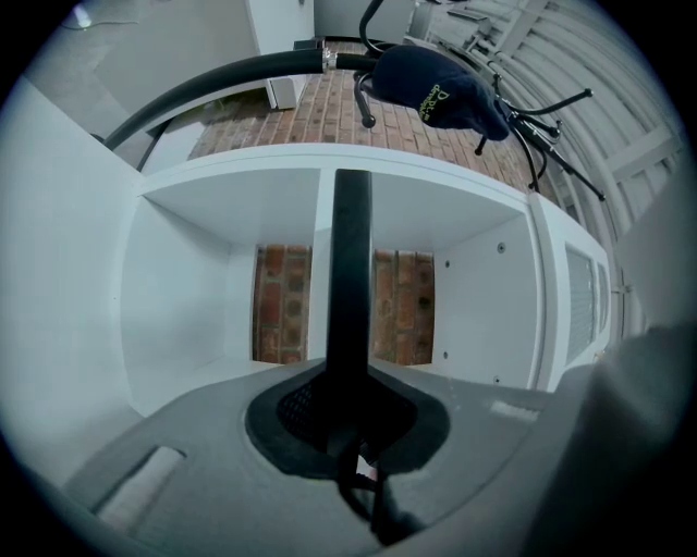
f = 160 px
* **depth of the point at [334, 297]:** 8.5 cm
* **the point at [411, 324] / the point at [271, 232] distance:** 39.7 cm
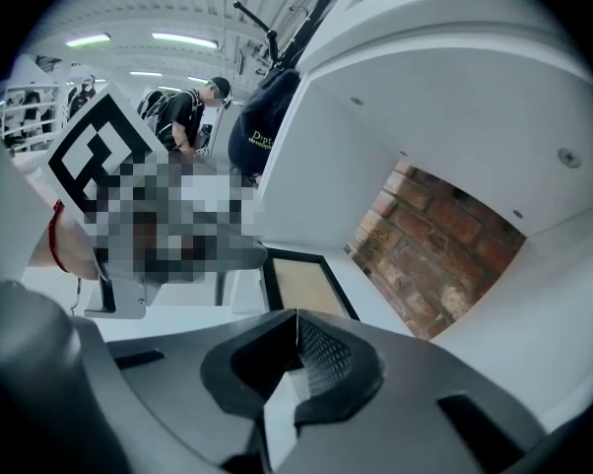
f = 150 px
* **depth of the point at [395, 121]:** 12.0 cm
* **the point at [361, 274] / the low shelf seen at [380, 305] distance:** 7.6 cm
